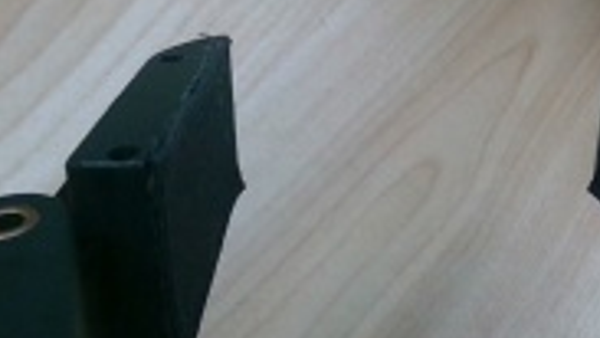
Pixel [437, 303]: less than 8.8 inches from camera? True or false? True.
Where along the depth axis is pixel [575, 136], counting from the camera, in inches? Approx. 7.1 inches.
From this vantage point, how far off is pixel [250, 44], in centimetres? Approx. 19.1 centimetres.
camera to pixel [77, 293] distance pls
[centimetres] Approx. 6.7 centimetres.
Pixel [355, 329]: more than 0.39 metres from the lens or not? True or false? False.
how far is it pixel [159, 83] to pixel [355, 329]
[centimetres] Approx. 8.4 centimetres.
